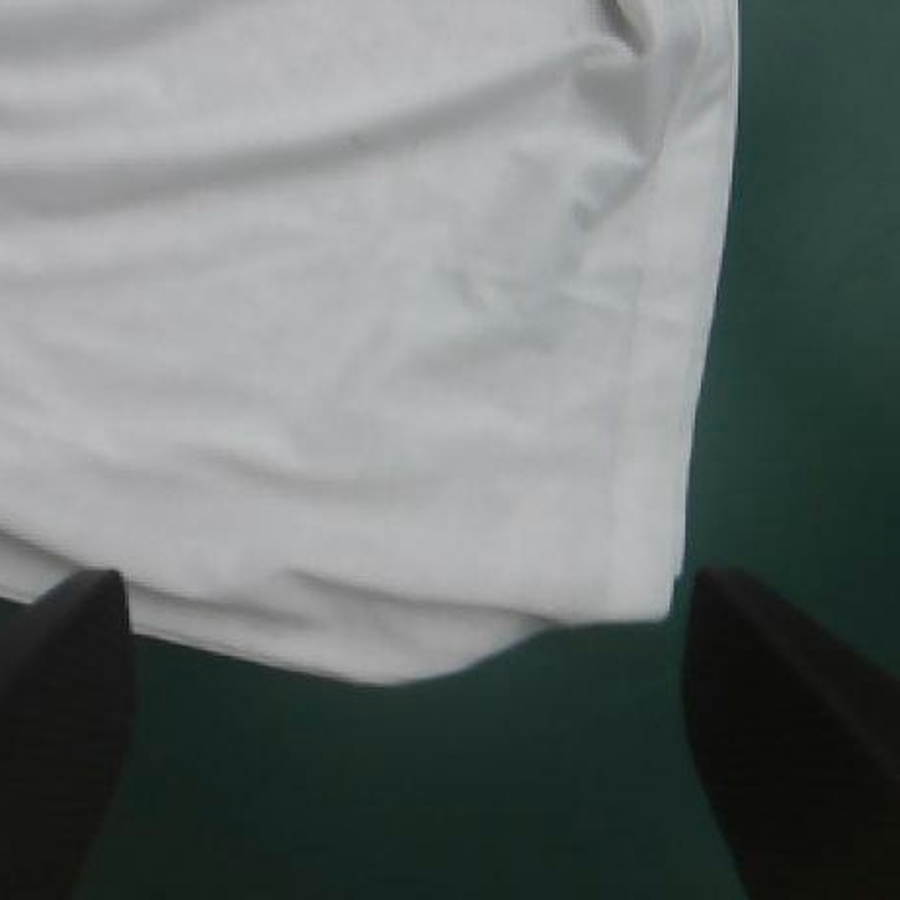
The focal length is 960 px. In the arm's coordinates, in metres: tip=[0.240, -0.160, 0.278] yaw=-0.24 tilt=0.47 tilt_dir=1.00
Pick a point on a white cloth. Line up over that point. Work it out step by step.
White cloth: pixel (270, 289)
Spot straight below the gripper: (319, 532)
Gap right in the image ≈ -0.013 m
Gap up in the image ≈ 0.079 m
Image right, in the arm's axes = (cos(yaw), sin(yaw)) = (cos(-0.24), sin(-0.24)) = (0.971, -0.238)
Image up, in the arm's axes = (-sin(yaw), cos(yaw)) = (0.238, 0.971)
Move = gap right × image right + gap up × image up = -0.013 × (0.971, -0.238) + 0.079 × (0.238, 0.971) = (0.006, 0.080) m
New position = tip + move = (0.240, -0.160) + (0.006, 0.080) = (0.246, -0.080) m
Distance to move = √(0.006² + 0.080²) = 0.080 m
Lined up already (within 0.02 m)? 0.080 ≥ 0.02, so no
